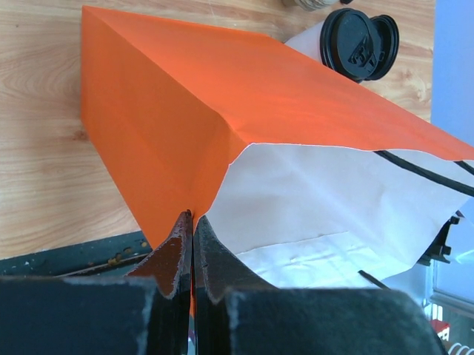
[request] How far are the fingers' ends from the orange paper bag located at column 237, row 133? In cm, please. Tell me briefly.
[reply] Close to 4.9 cm.
[request] Find the distance between the lid located at column 350, row 37 and the camera. In cm, please. Tell me briefly.
[reply] Roughly 36.9 cm.
[request] The gripper must shift which way to line up with the lid located at column 350, row 37, left or right? Tell me briefly.
[reply] Right for the lid located at column 350, row 37.
